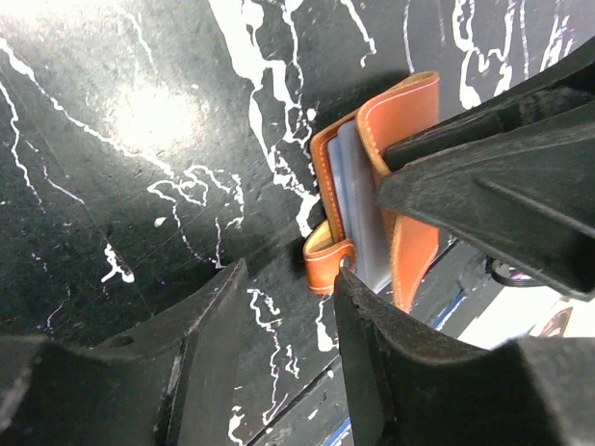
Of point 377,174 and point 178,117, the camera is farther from point 377,174.
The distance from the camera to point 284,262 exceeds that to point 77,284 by 0.057 m.
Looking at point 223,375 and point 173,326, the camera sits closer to point 173,326.
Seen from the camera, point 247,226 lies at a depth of 0.148 m.
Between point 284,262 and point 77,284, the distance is 0.083 m.
